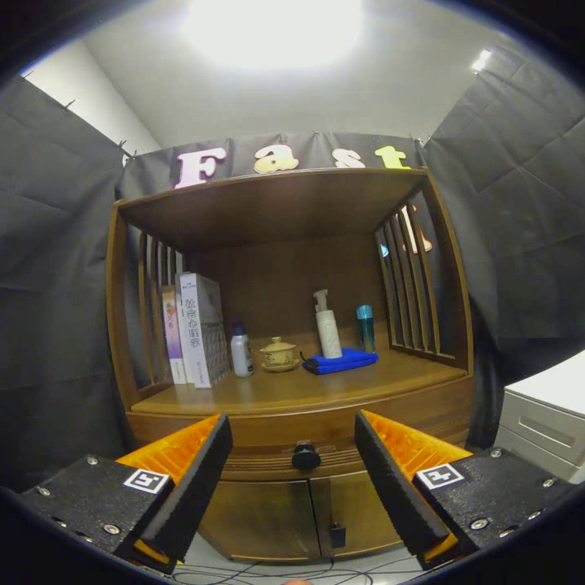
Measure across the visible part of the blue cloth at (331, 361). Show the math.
Real span ≈ 14.2 cm
Edges: (304, 367), (372, 353)
Span in pixels = √((372 - 304)² + (367 - 353)²) = 69 px
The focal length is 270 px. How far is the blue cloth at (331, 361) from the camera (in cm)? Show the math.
Distance from the camera = focal length · real span / span in pixels = 270 · 14.2 / 69 = 55.6 cm
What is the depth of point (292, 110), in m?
1.631
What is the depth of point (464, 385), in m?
0.312
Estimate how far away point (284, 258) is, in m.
0.692
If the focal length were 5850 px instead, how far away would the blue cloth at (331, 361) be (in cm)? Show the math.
Distance from the camera = focal length · real span / span in pixels = 5850 · 14.2 / 69 = 1203.9 cm
